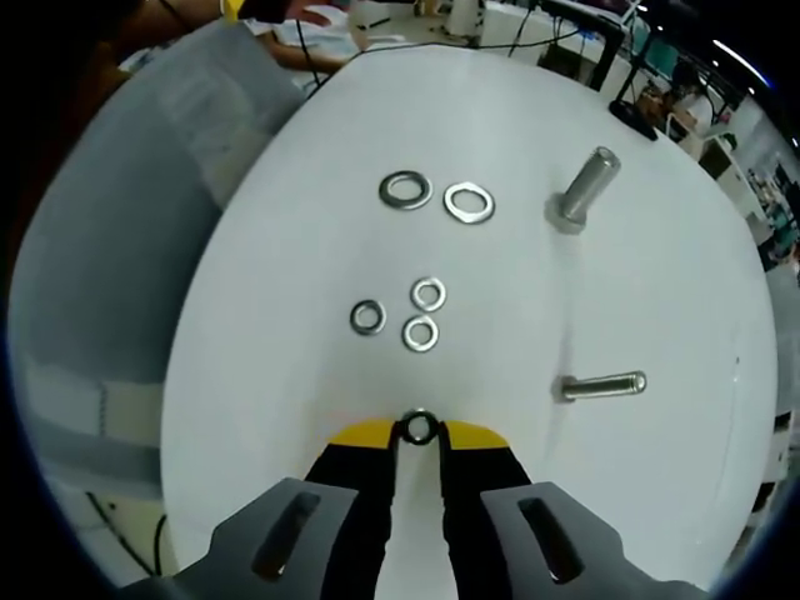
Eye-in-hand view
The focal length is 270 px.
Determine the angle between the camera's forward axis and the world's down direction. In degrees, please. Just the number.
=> 20
